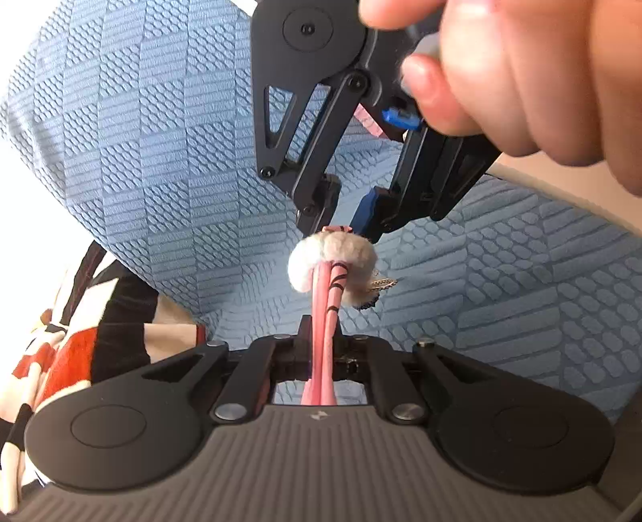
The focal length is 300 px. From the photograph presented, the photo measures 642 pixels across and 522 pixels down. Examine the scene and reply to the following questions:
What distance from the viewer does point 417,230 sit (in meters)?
0.25

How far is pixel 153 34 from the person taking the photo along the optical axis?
0.27m

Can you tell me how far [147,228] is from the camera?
36.8cm

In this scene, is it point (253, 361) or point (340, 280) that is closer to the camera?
point (253, 361)

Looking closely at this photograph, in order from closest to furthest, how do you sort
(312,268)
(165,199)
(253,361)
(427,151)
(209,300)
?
(253,361), (427,151), (312,268), (165,199), (209,300)

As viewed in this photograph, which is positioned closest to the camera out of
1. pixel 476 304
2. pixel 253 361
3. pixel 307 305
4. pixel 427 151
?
pixel 253 361

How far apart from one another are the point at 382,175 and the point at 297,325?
196mm

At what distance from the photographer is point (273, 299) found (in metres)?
0.35

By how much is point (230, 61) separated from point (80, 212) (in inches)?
11.46

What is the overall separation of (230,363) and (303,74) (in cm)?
10.8

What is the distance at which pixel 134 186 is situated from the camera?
1.120ft

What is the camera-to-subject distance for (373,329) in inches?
8.65

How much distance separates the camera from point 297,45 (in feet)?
0.30

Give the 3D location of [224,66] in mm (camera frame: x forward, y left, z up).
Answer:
(316, 122, 234)

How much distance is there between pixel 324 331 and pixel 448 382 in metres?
0.06

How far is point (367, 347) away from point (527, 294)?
4.66 inches

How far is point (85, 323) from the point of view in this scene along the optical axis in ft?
1.03

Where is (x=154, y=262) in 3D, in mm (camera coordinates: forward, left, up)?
(386, 240, -17)

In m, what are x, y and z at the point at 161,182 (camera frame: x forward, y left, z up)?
(0.354, 0.212, 0.092)

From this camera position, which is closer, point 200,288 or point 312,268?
point 312,268

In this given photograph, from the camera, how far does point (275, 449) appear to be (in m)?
0.05

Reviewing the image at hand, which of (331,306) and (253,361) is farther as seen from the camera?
(331,306)

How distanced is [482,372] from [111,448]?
0.09 m
